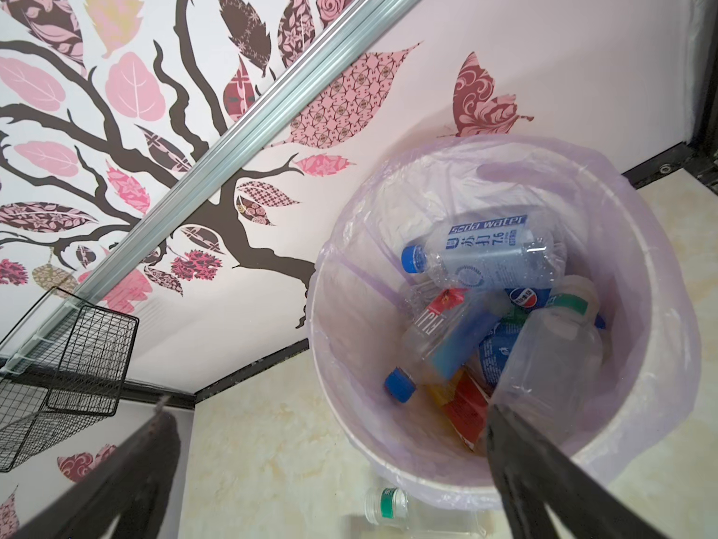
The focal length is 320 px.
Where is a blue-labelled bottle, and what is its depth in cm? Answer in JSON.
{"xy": [498, 248], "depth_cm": 30.3}
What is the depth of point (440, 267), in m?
0.356
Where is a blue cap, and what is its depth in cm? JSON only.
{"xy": [398, 383], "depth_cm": 34.2}
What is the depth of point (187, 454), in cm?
81.7
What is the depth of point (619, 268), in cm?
20.6
